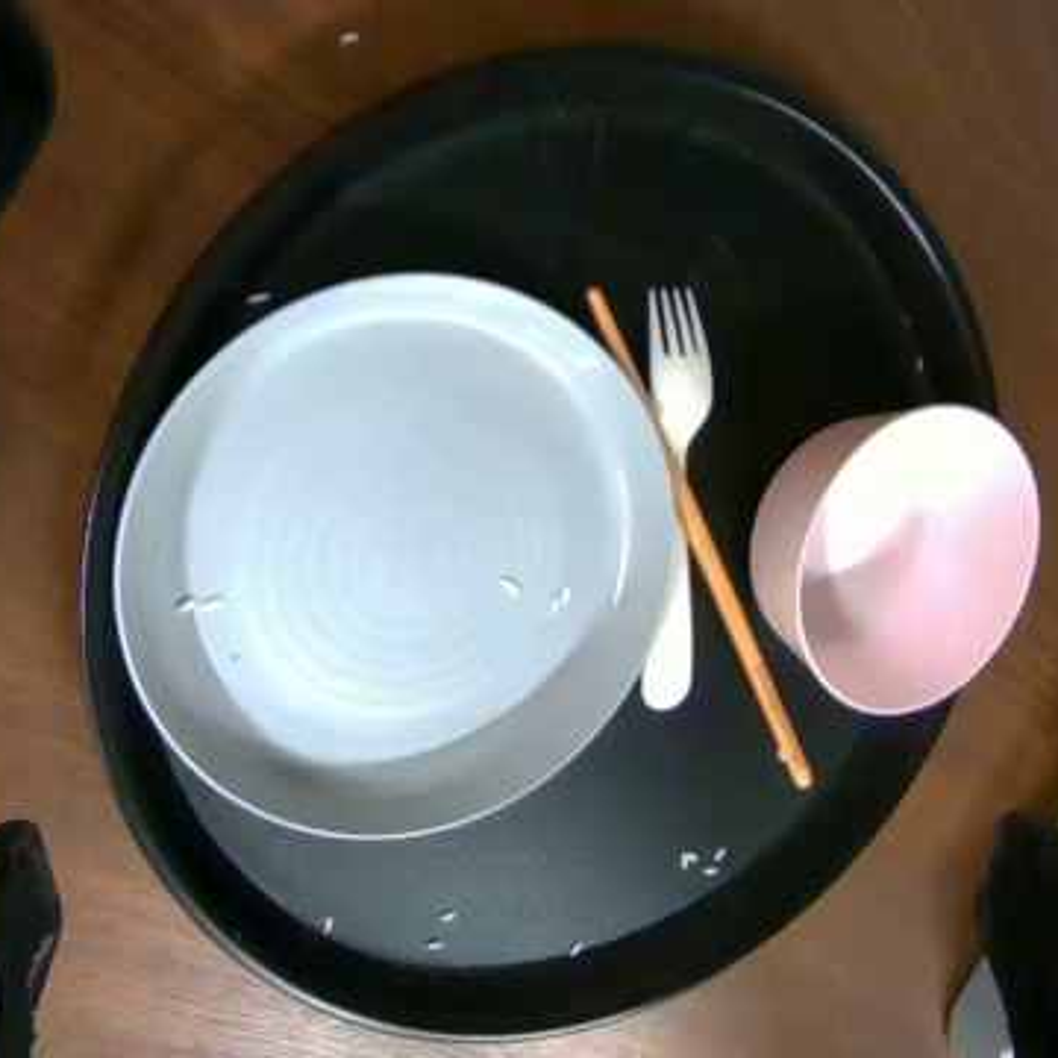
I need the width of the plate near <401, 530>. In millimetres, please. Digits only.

188

